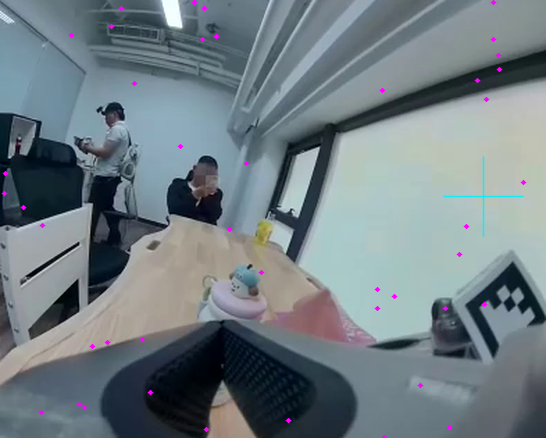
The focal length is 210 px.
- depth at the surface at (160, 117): 10 ft
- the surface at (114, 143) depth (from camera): 5 ft
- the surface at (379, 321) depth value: 3 ft
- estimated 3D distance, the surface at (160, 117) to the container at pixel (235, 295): 12 ft
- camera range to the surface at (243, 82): 6 ft
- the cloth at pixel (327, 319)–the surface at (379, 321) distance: 3 ft
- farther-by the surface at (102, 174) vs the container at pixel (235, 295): 4 ft
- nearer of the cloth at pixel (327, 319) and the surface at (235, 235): the cloth at pixel (327, 319)
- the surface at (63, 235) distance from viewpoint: 1 ft
